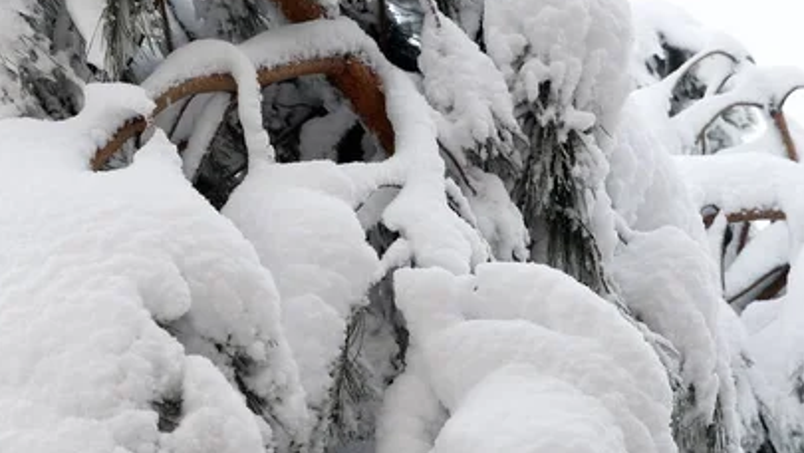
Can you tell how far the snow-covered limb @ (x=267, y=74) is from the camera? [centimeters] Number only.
240.4

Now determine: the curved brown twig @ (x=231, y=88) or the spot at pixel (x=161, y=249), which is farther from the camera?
curved brown twig @ (x=231, y=88)

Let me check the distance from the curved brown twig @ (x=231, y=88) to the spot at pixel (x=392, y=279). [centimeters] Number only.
39.0

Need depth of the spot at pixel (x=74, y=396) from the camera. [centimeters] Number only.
173.2

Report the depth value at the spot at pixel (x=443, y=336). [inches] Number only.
81.2

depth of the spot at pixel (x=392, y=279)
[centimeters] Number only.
215.7

